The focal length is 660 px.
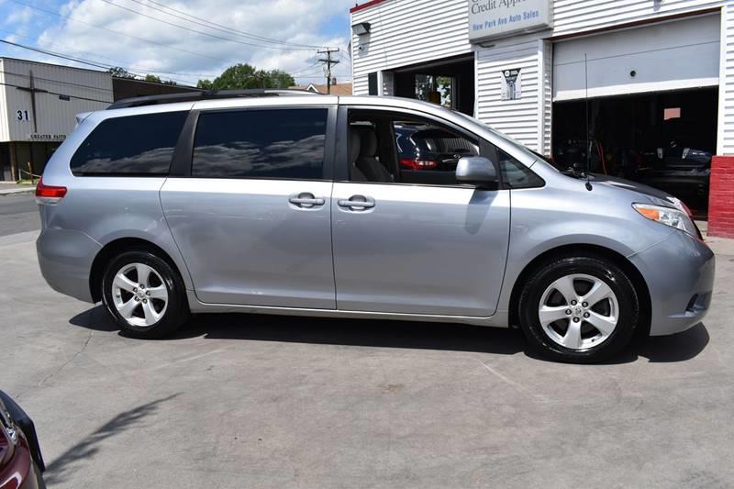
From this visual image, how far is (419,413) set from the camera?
3.86 m

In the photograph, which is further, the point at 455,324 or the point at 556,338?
the point at 455,324

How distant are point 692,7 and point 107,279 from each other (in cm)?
903

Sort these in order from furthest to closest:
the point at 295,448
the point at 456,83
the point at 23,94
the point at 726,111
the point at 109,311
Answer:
the point at 23,94, the point at 456,83, the point at 726,111, the point at 109,311, the point at 295,448

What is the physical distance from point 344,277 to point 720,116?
7484 millimetres

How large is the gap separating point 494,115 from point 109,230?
963 centimetres

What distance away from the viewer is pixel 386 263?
475 cm

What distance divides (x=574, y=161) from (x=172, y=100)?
1024 centimetres

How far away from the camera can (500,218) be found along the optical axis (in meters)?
4.54

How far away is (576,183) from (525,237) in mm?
544

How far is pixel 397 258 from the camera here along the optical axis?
15.5 feet

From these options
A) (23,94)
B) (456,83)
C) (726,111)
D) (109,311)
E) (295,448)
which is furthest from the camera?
(23,94)

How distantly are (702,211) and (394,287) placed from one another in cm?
1002

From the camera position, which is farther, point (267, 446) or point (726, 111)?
point (726, 111)

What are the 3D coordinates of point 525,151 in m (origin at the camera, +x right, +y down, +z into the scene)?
(1.14, -0.67, 4.75)

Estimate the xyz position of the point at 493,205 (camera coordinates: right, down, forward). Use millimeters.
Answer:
(874, -273, 4562)

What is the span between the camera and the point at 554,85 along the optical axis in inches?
484

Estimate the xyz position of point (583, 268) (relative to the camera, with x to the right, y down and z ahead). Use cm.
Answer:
(146, 16, 444)

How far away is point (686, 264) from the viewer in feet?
14.3

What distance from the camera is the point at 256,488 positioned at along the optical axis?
3090 millimetres

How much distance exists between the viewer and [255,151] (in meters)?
5.06

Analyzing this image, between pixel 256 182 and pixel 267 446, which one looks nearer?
pixel 267 446

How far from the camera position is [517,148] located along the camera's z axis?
474cm
